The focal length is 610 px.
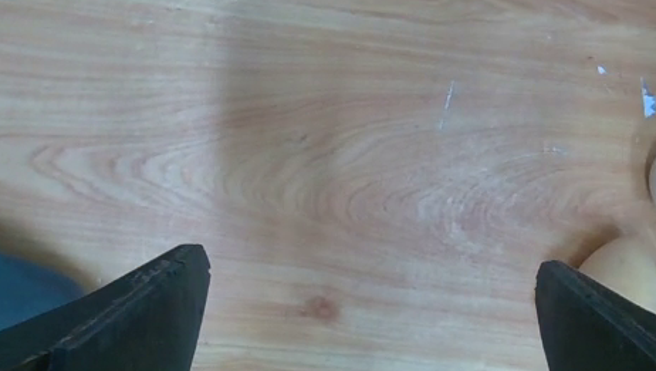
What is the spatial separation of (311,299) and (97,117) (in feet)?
0.382

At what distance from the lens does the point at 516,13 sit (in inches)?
10.00

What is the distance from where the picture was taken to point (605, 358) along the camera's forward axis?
3.95 inches

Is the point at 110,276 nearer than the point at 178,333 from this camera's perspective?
No

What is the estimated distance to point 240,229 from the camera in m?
0.264

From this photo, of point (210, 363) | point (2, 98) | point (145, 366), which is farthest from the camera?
point (210, 363)

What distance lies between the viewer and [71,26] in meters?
0.244

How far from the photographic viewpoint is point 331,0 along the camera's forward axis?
0.249 meters

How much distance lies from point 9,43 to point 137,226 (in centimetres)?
8.5

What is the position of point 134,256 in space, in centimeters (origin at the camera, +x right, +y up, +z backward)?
(-8.1, -3.0, -26.3)

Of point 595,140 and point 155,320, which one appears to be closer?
point 155,320

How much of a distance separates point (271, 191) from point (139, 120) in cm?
6.0

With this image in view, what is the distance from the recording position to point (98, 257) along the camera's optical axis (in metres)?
0.262

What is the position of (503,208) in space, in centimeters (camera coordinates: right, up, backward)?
(7.9, -1.0, -27.0)

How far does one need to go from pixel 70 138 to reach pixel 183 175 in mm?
46

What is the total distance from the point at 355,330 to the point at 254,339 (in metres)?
0.045

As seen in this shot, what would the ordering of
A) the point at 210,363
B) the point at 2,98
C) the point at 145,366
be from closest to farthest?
the point at 145,366, the point at 2,98, the point at 210,363

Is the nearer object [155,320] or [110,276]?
[155,320]

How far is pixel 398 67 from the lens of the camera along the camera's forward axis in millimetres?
255

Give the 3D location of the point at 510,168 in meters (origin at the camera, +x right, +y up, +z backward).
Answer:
(0.081, 0.008, -0.267)

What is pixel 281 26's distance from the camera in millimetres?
249

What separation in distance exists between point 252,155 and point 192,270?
12.1cm

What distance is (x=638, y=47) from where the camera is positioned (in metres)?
0.260
